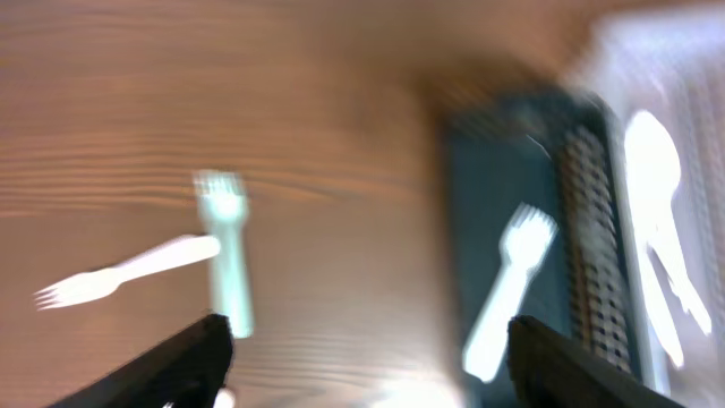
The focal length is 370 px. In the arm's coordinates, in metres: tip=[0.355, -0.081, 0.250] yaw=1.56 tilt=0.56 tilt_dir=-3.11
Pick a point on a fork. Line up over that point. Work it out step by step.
Fork: at (529, 231)
Spot straight below the gripper: (371, 267)
Gap right in the picture ≈ 0.149 m
Gap up in the picture ≈ 0.035 m
Picture right, in the arm's axes = (cos(yaw), sin(yaw)) = (cos(1.56), sin(1.56)) = (0.011, 1.000)
Picture up, in the arm's axes = (-sin(yaw), cos(yaw)) = (-1.000, 0.011)
Move = gap right × picture right + gap up × picture up = 0.149 × (0.011, 1.000) + 0.035 × (-1.000, 0.011) = (-0.033, 0.149) m
New position = tip + move = (0.355, -0.081) + (-0.033, 0.149) = (0.322, 0.068) m
Distance to move = √((-0.033)² + 0.149²) = 0.153 m
Lined up to begin with (within 0.02 m)? 0.153 ≥ 0.02, so no
